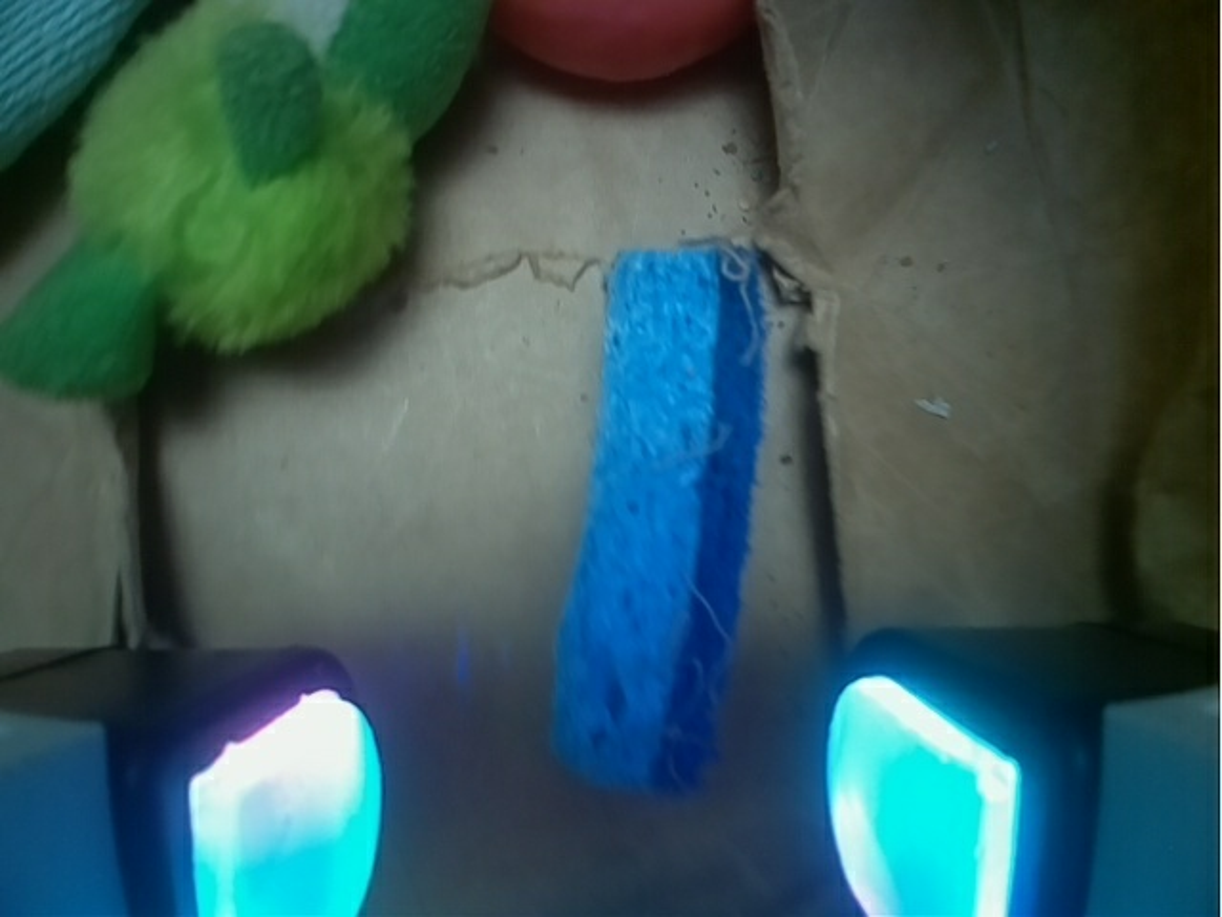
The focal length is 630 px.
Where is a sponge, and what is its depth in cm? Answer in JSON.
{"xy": [652, 616], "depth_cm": 7.8}
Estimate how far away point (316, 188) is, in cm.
7.4
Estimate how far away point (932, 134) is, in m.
0.102
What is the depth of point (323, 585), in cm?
9.8
